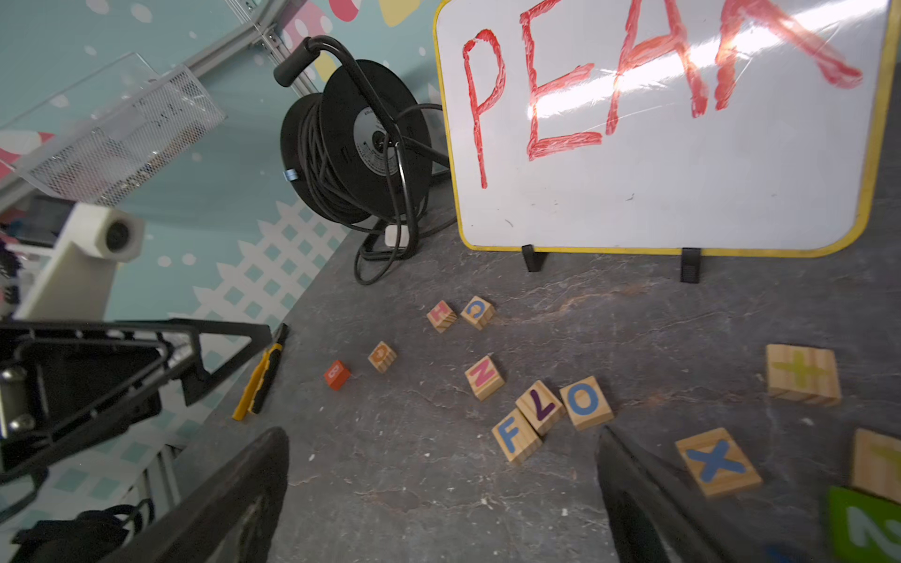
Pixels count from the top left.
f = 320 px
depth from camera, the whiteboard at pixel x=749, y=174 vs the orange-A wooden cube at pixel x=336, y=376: closer
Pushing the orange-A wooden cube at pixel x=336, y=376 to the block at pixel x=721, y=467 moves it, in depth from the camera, closer
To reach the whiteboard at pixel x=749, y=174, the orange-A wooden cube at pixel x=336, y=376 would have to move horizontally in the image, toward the right.
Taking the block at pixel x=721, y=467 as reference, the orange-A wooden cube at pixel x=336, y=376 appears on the left side in the photo.
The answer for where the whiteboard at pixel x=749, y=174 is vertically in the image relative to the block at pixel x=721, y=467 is up.
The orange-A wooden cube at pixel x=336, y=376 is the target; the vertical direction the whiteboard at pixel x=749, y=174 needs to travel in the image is down.
